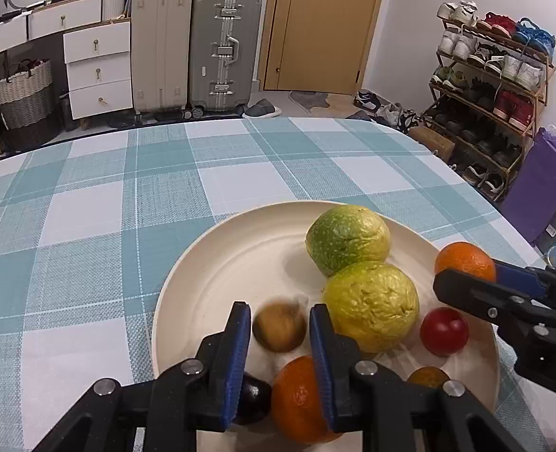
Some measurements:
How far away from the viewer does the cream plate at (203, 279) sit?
approx. 16.3 cm
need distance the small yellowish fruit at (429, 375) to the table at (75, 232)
approx. 25.7 cm
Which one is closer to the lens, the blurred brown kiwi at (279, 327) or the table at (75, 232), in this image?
the blurred brown kiwi
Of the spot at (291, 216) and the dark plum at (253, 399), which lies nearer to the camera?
the dark plum at (253, 399)
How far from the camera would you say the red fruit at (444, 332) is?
approx. 14.0 cm
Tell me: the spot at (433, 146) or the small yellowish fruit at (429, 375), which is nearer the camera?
the small yellowish fruit at (429, 375)
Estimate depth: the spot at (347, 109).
approx. 197.3 cm
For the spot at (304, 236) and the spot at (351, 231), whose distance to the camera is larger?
the spot at (304, 236)
